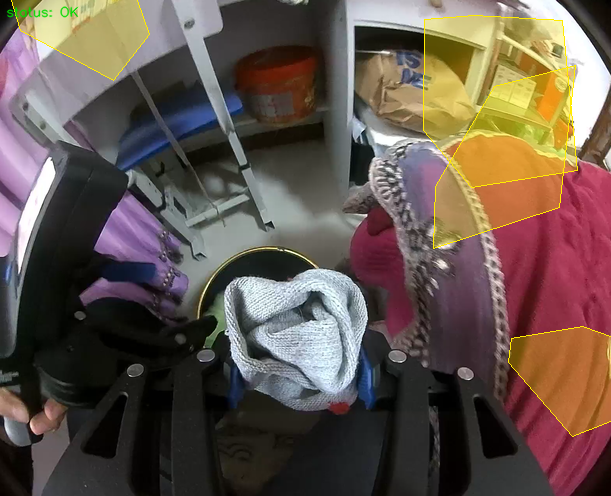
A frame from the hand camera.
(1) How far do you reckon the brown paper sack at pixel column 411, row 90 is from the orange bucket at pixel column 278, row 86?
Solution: 296 mm
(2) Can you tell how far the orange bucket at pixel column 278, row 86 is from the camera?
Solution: 465 mm
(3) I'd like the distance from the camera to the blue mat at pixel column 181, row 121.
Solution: 422 mm
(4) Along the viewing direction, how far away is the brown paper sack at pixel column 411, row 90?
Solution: 375 mm
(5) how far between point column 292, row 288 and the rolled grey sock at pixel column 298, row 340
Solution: 19 mm
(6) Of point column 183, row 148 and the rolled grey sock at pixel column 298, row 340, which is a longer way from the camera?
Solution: Point column 183, row 148
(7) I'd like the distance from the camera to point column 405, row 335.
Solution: 182 mm
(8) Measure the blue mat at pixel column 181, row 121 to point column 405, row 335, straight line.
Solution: 556 mm
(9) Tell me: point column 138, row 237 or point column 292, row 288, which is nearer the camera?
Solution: Point column 292, row 288
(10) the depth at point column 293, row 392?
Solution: 80 mm
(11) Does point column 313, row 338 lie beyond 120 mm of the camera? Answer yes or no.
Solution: No
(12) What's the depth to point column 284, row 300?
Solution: 84 mm
